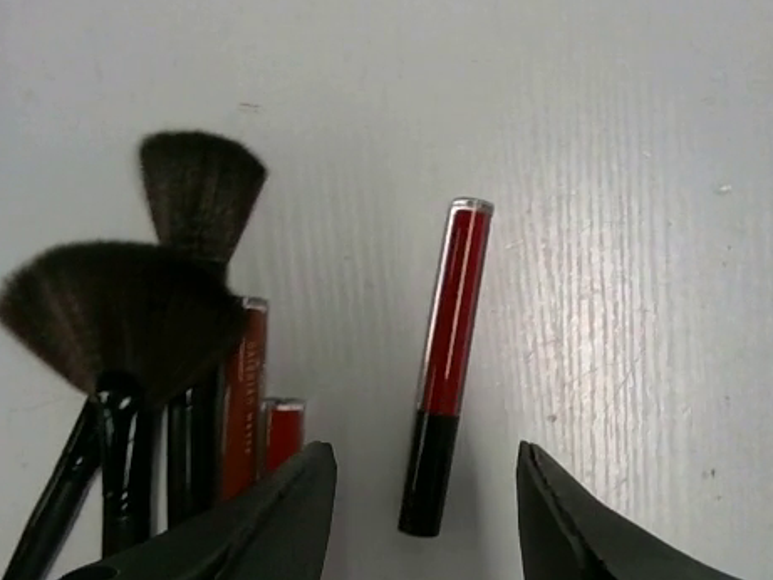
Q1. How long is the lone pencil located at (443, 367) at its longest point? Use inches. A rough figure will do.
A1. 4in

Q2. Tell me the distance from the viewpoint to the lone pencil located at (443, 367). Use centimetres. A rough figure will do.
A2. 20cm

